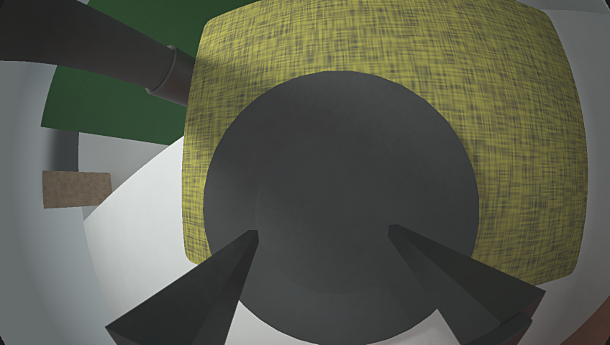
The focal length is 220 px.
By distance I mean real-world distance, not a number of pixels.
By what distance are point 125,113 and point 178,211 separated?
64.6 centimetres

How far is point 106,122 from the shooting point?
0.559 metres

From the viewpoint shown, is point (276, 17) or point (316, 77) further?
point (276, 17)

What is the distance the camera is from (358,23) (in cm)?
19.3

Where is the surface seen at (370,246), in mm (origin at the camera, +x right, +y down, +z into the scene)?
(60, 67, 182)

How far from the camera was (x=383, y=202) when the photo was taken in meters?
0.180

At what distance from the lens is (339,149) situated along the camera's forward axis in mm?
193

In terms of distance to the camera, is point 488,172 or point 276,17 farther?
point 276,17

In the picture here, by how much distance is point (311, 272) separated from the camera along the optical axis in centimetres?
19.8

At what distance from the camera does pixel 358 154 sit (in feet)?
0.616

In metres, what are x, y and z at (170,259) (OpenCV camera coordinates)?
(-0.210, 0.136, 0.270)

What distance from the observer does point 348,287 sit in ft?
0.610

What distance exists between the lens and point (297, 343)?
205 millimetres

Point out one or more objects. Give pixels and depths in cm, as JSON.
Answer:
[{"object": "plate", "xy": [339, 203], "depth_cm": 19.2}]

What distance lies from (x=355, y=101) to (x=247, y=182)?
5.20 inches

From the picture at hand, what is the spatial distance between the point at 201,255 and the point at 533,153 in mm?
412

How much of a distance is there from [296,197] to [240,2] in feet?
1.631

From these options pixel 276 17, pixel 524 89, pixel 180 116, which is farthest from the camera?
pixel 180 116
